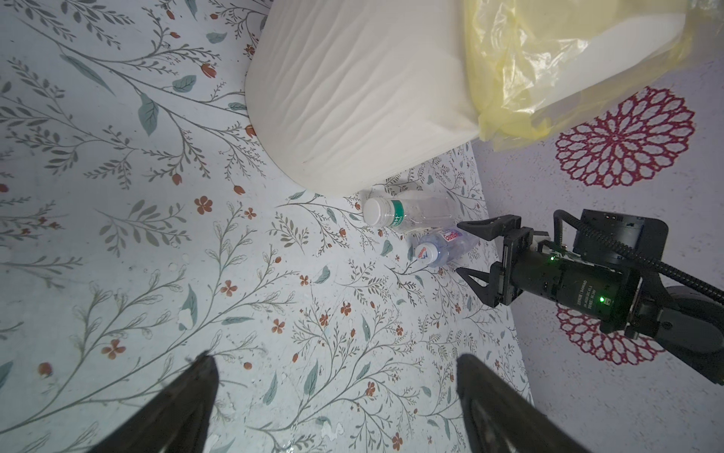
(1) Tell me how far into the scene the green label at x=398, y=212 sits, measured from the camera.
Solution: about 37.1 centimeters
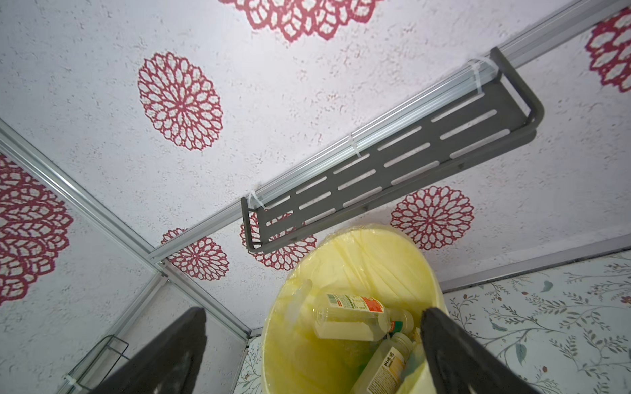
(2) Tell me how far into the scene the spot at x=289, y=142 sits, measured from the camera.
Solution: about 44.2 centimeters
